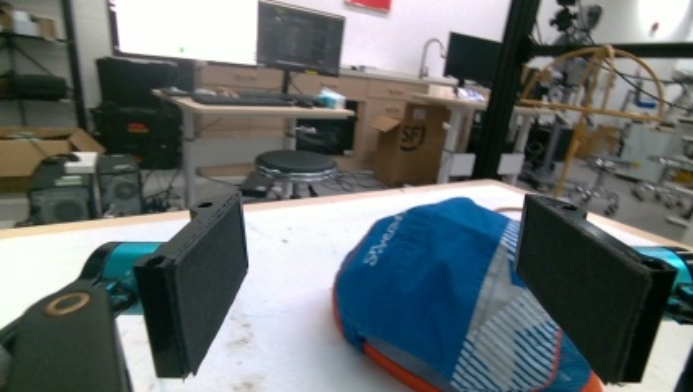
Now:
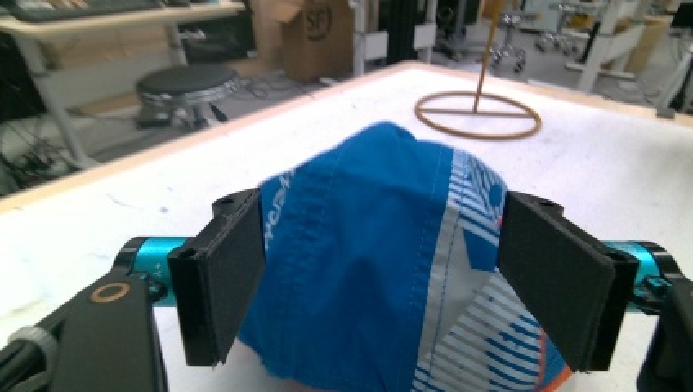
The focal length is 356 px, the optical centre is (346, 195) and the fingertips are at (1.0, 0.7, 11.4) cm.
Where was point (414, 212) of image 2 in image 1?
[478, 244]
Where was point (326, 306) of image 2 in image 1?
[414, 289]
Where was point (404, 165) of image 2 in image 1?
[477, 218]
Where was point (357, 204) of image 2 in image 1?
[443, 233]
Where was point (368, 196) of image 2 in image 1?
[451, 230]
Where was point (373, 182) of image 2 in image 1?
[455, 223]
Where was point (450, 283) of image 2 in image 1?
[496, 289]
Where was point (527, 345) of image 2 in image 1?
[544, 347]
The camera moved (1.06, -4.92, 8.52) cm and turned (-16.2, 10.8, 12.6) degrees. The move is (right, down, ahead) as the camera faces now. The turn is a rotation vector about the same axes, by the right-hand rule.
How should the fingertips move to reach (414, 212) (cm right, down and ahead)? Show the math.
Same point in image 1: (478, 244)
Lens distortion: small
Without the rotation = (478, 244) rotated by (16.2, -10.8, -12.6) degrees = (403, 122)
Disparity in y = 122 - 212 = -90 px
Pixels from centre = 122 - 195 = -73 px
Depth = (focal length × move down - pixels from centre × move ahead) / disparity = (356 × (-4.92) - (-73) × 8.52) / (-90) = (-1751.52 - (-621.96)) / (-90) = -1129.56 / (-90) = 12.6 cm
Right of the camera = (x - centre x) × depth / focal length = (414 - 346) × 12.6 / 356 = 2.4 cm
Down from the camera = (y - centre y) × depth / focal length = (212 - 195) × 12.6 / 356 = 0.6 cm
Offset = (right, down, depth) - fingertips = (2.4, 0.6, 12.6) - (1.0, 0.7, 11.4) = (1.4, -0.1, 1.2) cm
Between the fingers? maybe
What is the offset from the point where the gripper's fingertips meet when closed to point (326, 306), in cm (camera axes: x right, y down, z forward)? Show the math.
Same point in image 1: (414, 289)
Lens distortion: small
Without the rotation = (414, 289) rotated by (16.2, -10.8, -12.6) degrees = (352, 177)
Disparity in y = 177 - 306 = -129 px
Pixels from centre = 177 - 195 = -18 px
Depth = (focal length × move down - pixels from centre × move ahead) / disparity = (356 × (-4.92) - (-18) × 8.52) / (-129) = (-1751.52 - (-153.36)) / (-129) = -1598.16 / (-129) = 12.4 cm
Right of the camera = (x - centre x) × depth / focal length = (326 - 346) × 12.4 / 356 = -0.7 cm
Down from the camera = (y - centre y) × depth / focal length = (306 - 195) × 12.4 / 356 = 3.9 cm
Offset = (right, down, depth) - fingertips = (-0.7, 3.9, 12.4) - (1.0, 0.7, 11.4) = (-1.7, 3.2, 1.0) cm
Between the fingers? no
